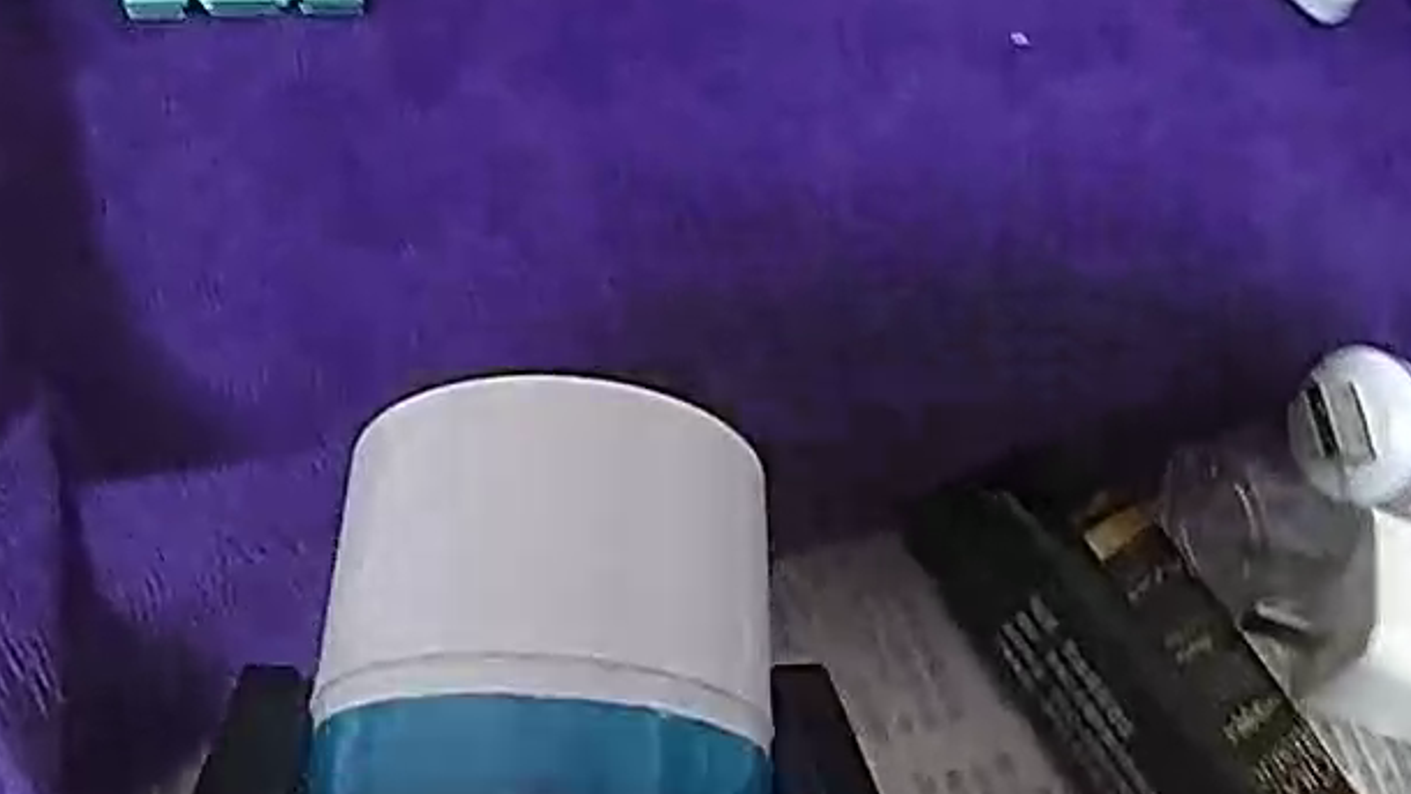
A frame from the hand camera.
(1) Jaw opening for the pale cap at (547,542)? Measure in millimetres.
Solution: The span of the pale cap at (547,542) from edge to edge is 33 mm.
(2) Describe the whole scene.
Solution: A purple cloth-like surface fills most of the view, with a white and blue rounded object between two dark gripper fingers at the bottom. On the right are a dark box with printed text, a printed sheet, and some white and clear items. Pieces of teal objects show at the top left edge.
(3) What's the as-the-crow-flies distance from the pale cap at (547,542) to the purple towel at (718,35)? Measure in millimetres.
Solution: The real-world distance between the pale cap at (547,542) and the purple towel at (718,35) is approximately 166 mm.
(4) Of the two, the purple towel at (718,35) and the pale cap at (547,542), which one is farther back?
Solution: Of the purple towel at (718,35) and the pale cap at (547,542), the more distant from the viewpoint is the purple towel.
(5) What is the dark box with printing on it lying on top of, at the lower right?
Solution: A printed sheet
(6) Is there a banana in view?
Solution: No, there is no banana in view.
